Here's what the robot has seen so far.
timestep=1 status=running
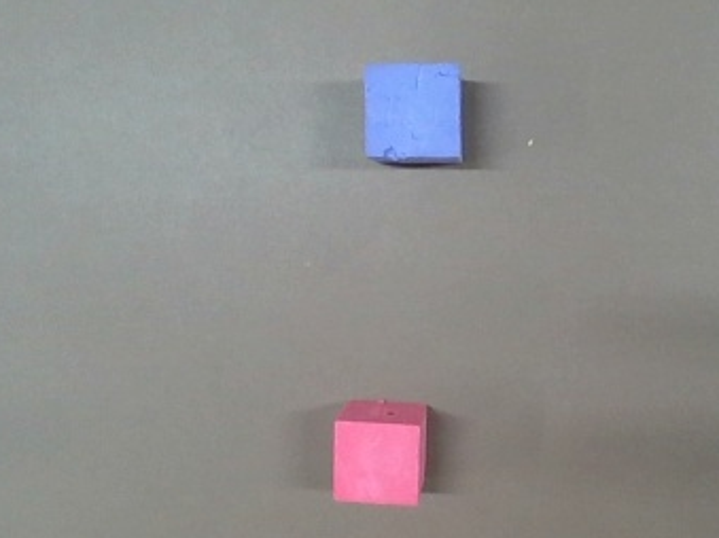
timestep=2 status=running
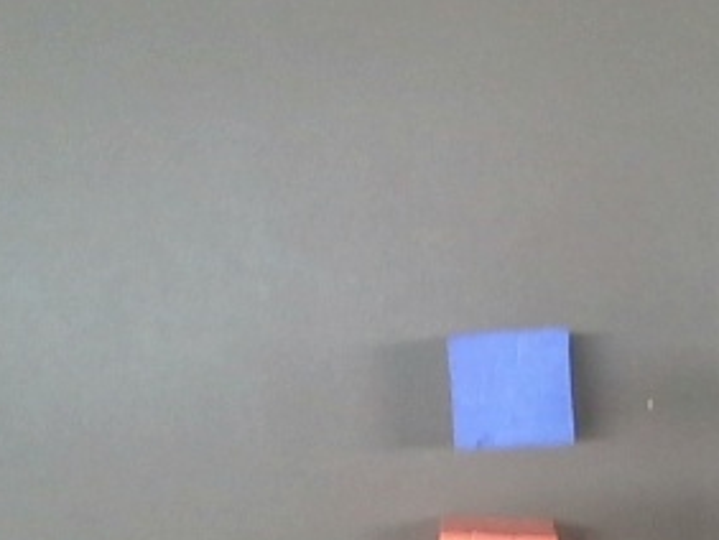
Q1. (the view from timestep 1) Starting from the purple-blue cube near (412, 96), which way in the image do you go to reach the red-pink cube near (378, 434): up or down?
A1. Down

